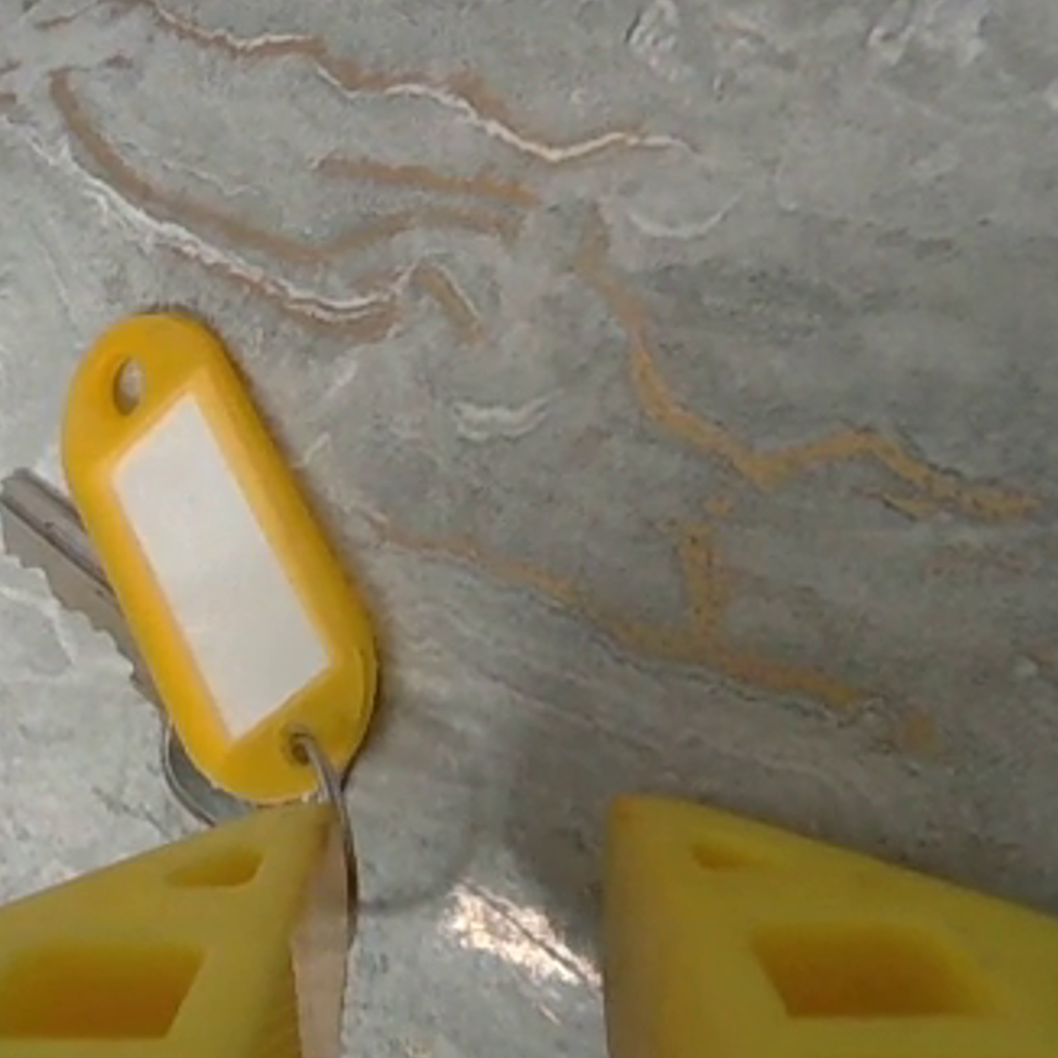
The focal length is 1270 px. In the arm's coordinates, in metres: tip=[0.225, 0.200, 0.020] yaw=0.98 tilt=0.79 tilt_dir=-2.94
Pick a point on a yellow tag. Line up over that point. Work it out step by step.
Yellow tag: at (251, 627)
Where the gripper would land: (531, 833)
Offset right in the image ≈ -0.025 m
Offset up in the image ≈ 0.016 m
Image right, in the arm's axes = (cos(yaw), sin(yaw)) = (cos(0.98), sin(0.98)) = (0.557, 0.830)
Image up, in the arm's axes = (-sin(yaw), cos(yaw)) = (-0.830, 0.557)
Move = offset right × image right + offset up × image up = -0.025 × (0.557, 0.830) + 0.016 × (-0.830, 0.557) = (-0.027, -0.012) m
Target = tip + move = (0.225, 0.200) + (-0.027, -0.012) = (0.198, 0.188) m
Length of the move = √((-0.027)² + (-0.012)²) = 0.030 m
Lined up to begin with (within 0.02 m)? 0.030 ≥ 0.02, so no
